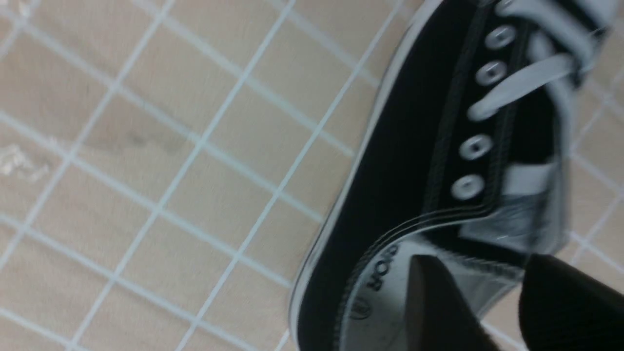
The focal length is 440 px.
3D dist the surface at column 254, row 108 to the surface at column 316, row 126	4 centimetres
the surface at column 373, row 284 range from camera	23 centimetres
depth of the surface at column 373, row 143	24 centimetres
the surface at column 352, row 144 depth from viewpoint	25 centimetres
nearest to cam (the surface at column 394, row 218|the surface at column 340, row 111)	the surface at column 394, row 218
